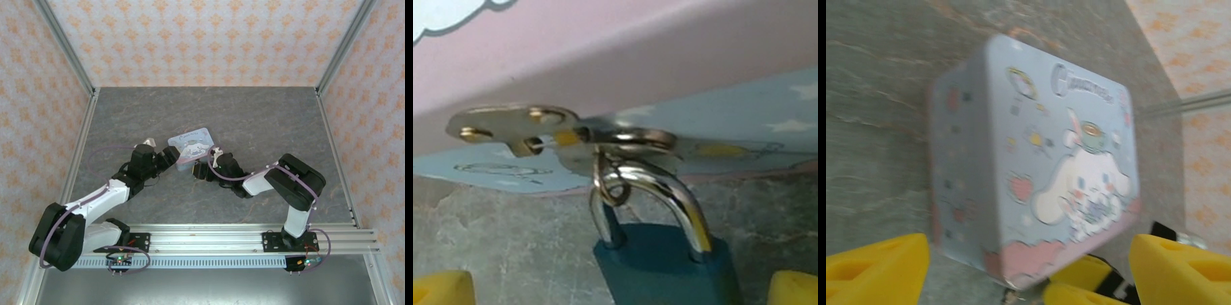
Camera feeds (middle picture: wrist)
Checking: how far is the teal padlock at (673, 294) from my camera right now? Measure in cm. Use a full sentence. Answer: The depth of the teal padlock at (673, 294) is 9.0 cm.
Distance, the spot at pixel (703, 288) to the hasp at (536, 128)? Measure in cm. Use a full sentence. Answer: The segment joining the spot at pixel (703, 288) and the hasp at (536, 128) has a length of 3.8 cm.
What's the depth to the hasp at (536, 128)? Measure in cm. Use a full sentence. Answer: The distance between the lens and the hasp at (536, 128) is 6.8 cm.
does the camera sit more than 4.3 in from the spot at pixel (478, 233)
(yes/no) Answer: yes
